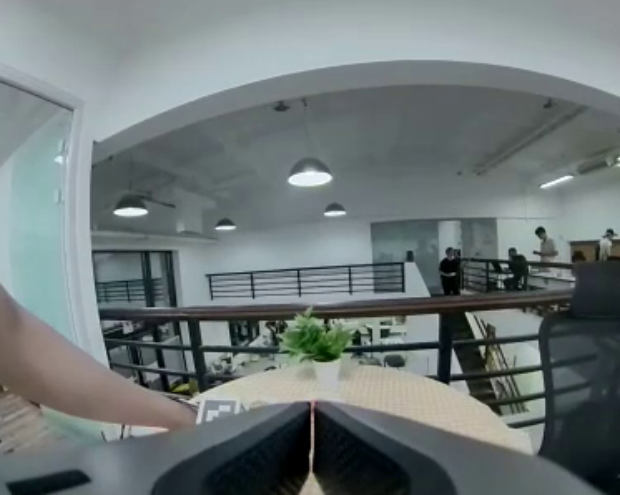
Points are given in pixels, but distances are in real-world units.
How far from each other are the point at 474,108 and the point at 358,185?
320.4 centimetres

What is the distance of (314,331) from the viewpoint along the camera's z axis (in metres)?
0.764

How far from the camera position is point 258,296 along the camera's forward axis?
23.291 ft

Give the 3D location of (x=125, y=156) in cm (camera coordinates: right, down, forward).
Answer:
(-332.4, -174.1, 393.5)

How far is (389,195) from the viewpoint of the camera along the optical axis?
19.837 feet

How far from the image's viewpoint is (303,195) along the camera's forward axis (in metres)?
6.435

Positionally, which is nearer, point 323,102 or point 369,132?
point 323,102

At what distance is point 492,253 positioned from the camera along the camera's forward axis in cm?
587.6

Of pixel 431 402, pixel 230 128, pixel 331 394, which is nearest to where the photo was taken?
pixel 431 402

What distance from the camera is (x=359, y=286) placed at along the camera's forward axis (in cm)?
669.3

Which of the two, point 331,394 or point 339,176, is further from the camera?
point 339,176

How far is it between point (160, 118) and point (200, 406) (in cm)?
164.8

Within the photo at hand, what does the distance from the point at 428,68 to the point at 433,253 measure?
5.916 meters

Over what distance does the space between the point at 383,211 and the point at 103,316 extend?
5.857 meters

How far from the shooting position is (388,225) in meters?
6.379

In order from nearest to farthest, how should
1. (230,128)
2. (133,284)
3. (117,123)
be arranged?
(117,123)
(230,128)
(133,284)

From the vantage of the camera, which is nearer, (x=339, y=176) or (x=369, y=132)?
(x=369, y=132)

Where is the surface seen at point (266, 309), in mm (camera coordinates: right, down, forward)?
(-223, 318, 1247)

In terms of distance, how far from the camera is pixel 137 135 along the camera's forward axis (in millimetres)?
1450

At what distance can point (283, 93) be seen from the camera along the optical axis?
1.311m

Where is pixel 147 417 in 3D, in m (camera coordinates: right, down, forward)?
(-0.256, 0.256, 0.293)

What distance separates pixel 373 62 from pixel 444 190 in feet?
18.339

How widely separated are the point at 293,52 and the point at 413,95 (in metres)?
2.844
